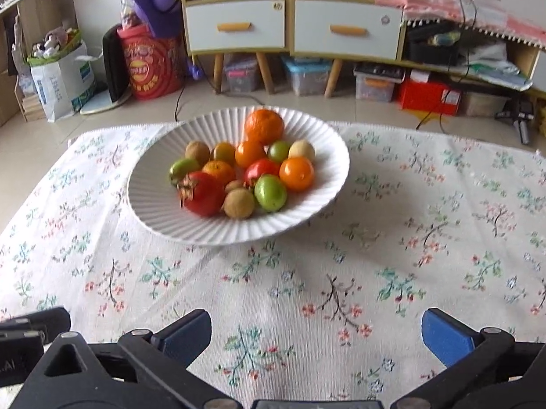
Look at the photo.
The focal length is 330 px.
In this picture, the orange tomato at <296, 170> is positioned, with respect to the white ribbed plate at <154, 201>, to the right.
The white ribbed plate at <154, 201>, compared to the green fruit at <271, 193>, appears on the left side in the image.
